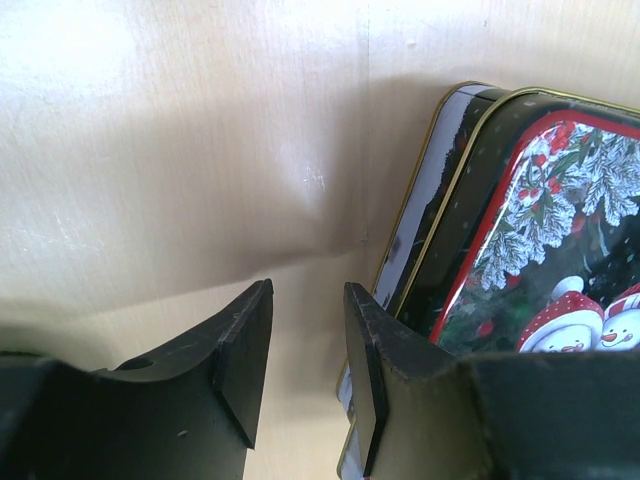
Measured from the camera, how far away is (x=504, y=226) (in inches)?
4.92

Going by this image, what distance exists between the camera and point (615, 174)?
126mm

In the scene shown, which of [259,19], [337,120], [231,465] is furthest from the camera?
[337,120]

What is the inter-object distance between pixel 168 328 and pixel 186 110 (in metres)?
0.085

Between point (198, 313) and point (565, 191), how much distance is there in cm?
13.9

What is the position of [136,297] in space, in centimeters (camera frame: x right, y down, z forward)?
(-6.9, 1.9, 14.4)

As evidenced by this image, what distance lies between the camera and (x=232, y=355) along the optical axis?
0.091m

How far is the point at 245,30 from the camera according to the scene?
0.113 meters

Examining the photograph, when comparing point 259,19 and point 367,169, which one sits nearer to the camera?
point 259,19

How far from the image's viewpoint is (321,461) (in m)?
0.236

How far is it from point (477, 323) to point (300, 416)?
0.114m

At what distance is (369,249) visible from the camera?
16.6 cm

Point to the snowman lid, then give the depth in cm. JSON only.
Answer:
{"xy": [530, 251], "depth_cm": 13.2}

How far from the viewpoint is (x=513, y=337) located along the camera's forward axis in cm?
14.8

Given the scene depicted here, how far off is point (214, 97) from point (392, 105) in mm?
61

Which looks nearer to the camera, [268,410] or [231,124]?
[231,124]

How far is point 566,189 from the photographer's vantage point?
4.88 inches

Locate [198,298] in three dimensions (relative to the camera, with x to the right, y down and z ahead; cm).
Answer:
(-4.9, 2.1, 15.3)
